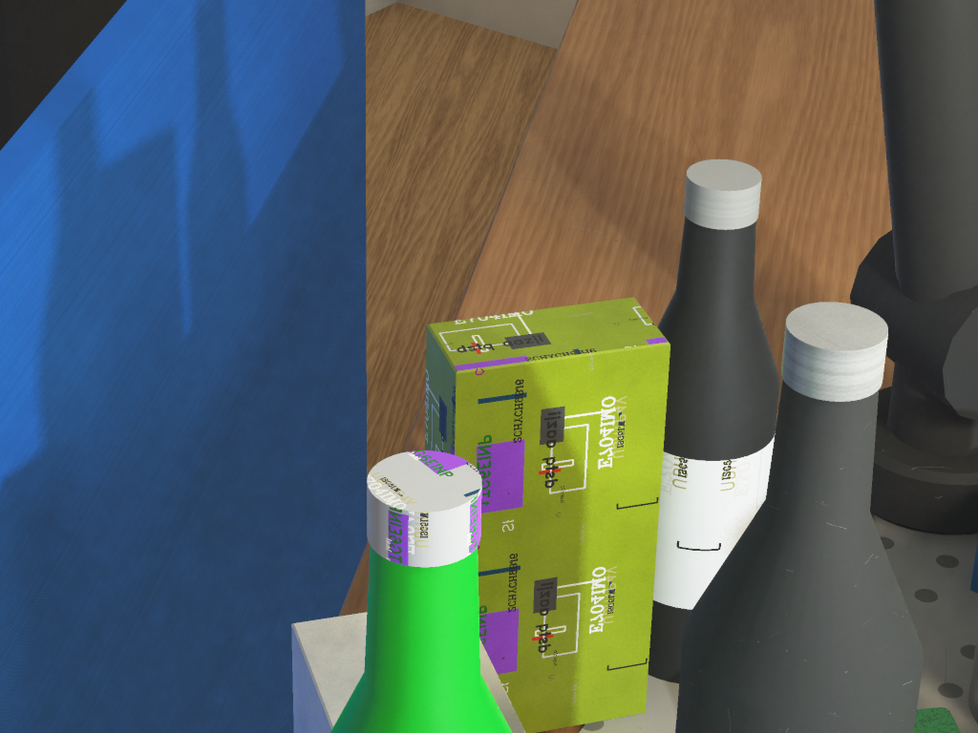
<question>how far away is the box seen at <560, 495> from the camera in this shot
Measure in millimeters. No need to be exact.</question>
<answer>957</answer>
<question>What distance separates the bottle seen at <711, 400> from the camera? Measure in millimeters. No need to be exact.</question>
<answer>978</answer>
<question>Where along the depth axis is the spot at pixel <943, 101>, counting from the camera? Measure in millimeters. No need to be exact.</question>
<answer>1048</answer>
<question>Give me the range from the camera to the spot at pixel <623, 647>. Measure in millimeters. No need to be exact.</question>
<answer>1006</answer>
<question>Quick check: how far is the spot at pixel <725, 472> from the bottle seen at <711, 400>? Measure in millimeters. No need to be exact.</question>
<answer>35</answer>
<question>Please compute the straight-line distance between the spot at pixel <617, 608> and the box seen at <560, 495>. Measure in millimeters. No need to be exact.</question>
<answer>66</answer>
